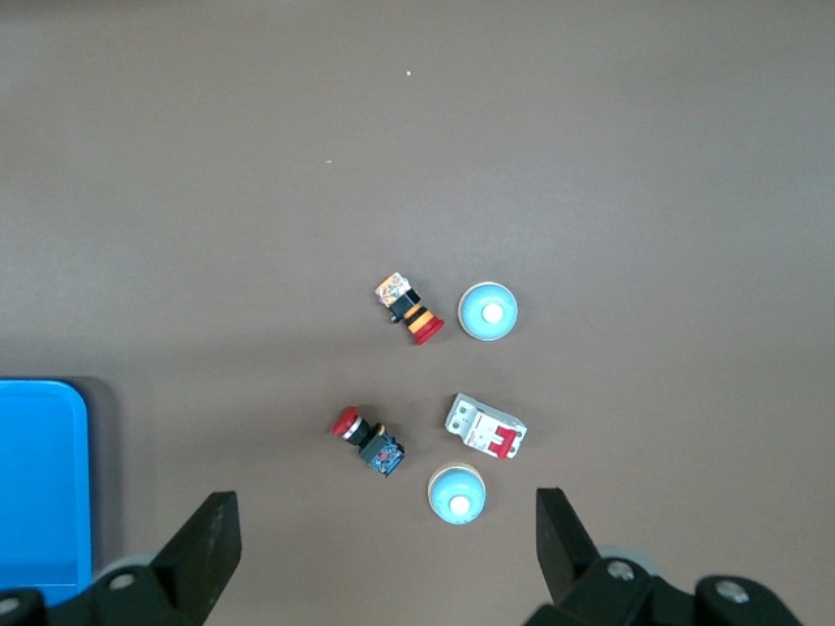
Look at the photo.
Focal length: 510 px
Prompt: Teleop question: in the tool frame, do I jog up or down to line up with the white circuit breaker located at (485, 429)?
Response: down

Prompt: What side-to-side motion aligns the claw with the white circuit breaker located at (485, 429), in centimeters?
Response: 7.9 centimeters right

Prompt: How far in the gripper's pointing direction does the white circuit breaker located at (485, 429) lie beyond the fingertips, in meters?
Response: 0.329 meters

